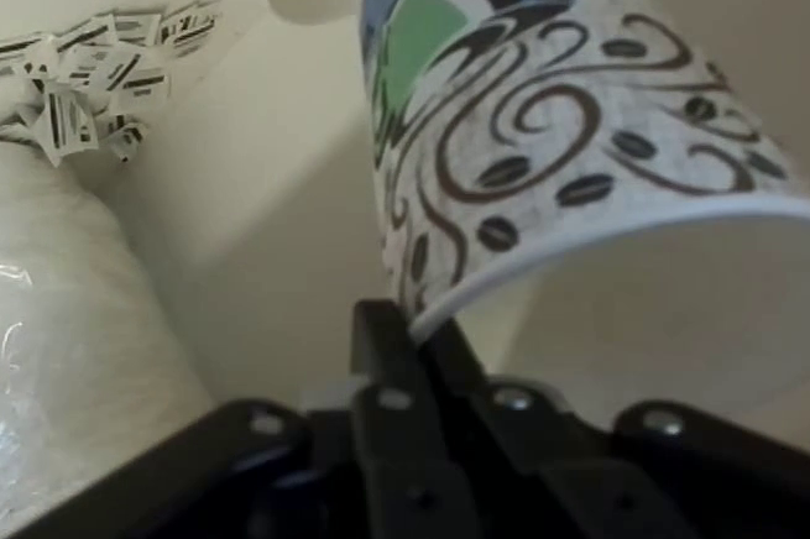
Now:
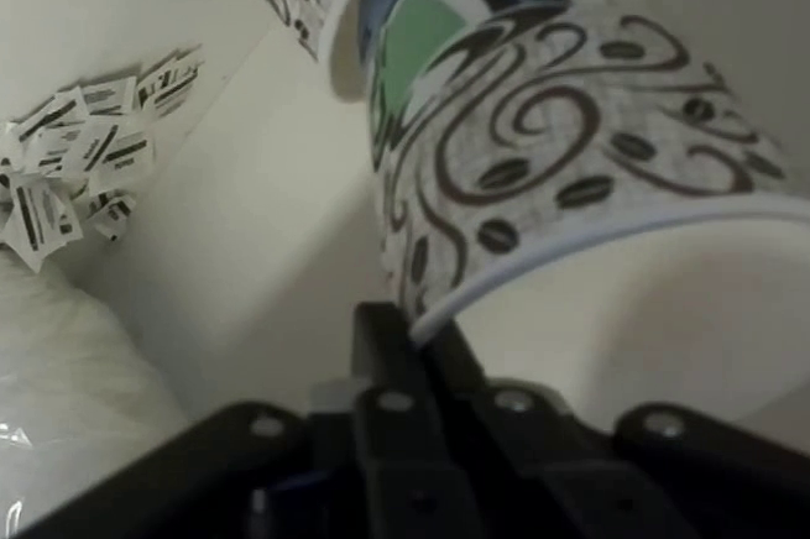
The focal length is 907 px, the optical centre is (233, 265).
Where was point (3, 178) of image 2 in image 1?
[39, 82]
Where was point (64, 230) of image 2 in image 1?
[84, 139]
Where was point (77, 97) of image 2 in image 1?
[109, 23]
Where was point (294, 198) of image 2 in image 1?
[283, 143]
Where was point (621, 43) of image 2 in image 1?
moved
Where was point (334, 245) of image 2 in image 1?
[310, 186]
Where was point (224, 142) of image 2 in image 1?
[230, 89]
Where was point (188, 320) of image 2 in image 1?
[179, 240]
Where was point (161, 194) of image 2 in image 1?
[171, 129]
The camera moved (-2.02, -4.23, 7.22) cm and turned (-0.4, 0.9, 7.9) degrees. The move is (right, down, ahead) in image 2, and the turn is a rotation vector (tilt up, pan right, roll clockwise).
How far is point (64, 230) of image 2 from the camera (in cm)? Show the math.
Match in image 1: (84, 139)
Lens distortion: small
Corrected for the turn = (84, 139) rotated by (0.4, -0.9, -7.9) degrees = (53, 155)
Disparity in y = 155 - 230 = -75 px
Pixels from centre = 155 - 265 = -110 px
Depth = (focal length * move down - pixels from centre * move ahead) / disparity = (907 * (-4.23) - (-110) * 7.22) / (-75) = (-3836.61 - (-794.2)) / (-75) = -3042.41 / (-75) = 40.6 cm
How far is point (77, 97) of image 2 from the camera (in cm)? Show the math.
Match in image 1: (109, 23)
Lens distortion: small
Corrected for the turn = (109, 23) rotated by (0.4, -0.9, -7.9) degrees = (62, 36)
Disparity in y = 36 - 97 = -61 px
Pixels from centre = 36 - 265 = -229 px
Depth = (focal length * move down - pixels from centre * move ahead) / disparity = (907 * (-4.23) - (-229) * 7.22) / (-61) = (-3836.61 - (-1653.38)) / (-61) = -2183.23 / (-61) = 35.8 cm
